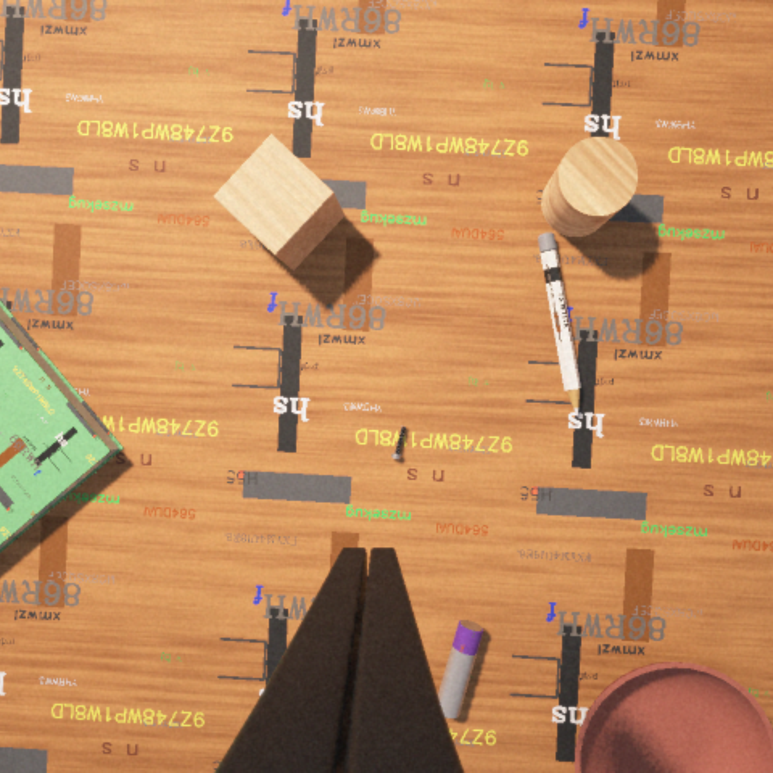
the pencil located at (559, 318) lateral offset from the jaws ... right by 0.091 m
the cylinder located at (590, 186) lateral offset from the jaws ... right by 0.097 m
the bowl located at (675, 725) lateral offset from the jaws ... right by 0.157 m
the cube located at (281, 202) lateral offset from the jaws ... left by 0.055 m
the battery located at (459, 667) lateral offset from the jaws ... right by 0.036 m
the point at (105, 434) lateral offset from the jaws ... left by 0.164 m
